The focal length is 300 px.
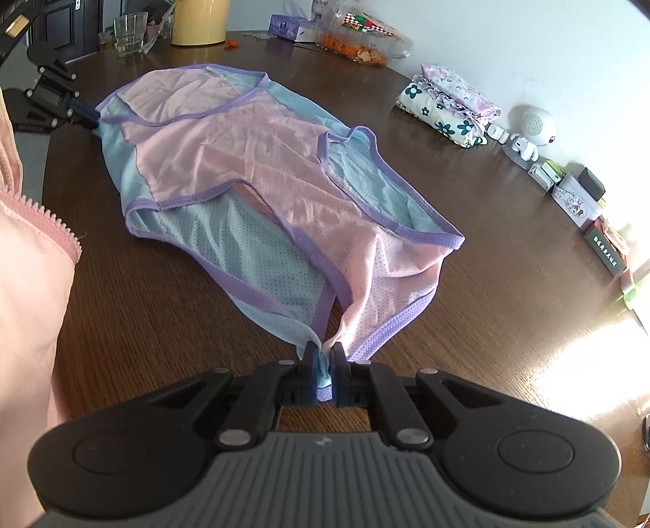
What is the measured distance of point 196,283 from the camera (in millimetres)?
190

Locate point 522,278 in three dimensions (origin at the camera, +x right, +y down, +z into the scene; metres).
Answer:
(0.215, 0.003, 0.280)

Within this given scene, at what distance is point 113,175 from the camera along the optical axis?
227mm

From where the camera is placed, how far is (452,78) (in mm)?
385

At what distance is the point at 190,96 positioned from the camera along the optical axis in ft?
1.097

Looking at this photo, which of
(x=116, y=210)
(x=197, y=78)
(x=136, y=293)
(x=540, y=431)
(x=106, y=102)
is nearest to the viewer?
(x=540, y=431)

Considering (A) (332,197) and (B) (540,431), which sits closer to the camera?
(B) (540,431)

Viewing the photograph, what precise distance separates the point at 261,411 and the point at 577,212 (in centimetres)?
63.5

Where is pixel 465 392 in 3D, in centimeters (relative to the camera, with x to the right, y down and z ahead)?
(4.0, 3.3, 7.4)

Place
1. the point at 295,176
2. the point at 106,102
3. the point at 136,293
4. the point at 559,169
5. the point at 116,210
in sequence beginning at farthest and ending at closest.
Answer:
1. the point at 559,169
2. the point at 106,102
3. the point at 295,176
4. the point at 116,210
5. the point at 136,293

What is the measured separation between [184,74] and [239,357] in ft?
1.564

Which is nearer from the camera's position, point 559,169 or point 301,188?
point 301,188

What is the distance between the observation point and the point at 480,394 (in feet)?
0.231

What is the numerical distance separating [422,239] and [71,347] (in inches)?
10.74

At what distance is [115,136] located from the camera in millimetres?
254

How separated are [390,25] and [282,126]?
0.655 metres

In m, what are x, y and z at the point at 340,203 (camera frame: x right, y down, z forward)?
(0.014, -0.063, 0.259)

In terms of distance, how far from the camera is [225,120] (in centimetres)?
30.7

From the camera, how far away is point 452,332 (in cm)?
21.7

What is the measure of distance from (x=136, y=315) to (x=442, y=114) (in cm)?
48.9

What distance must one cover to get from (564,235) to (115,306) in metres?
0.579

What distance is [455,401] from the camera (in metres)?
0.067

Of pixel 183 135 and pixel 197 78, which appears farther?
pixel 197 78
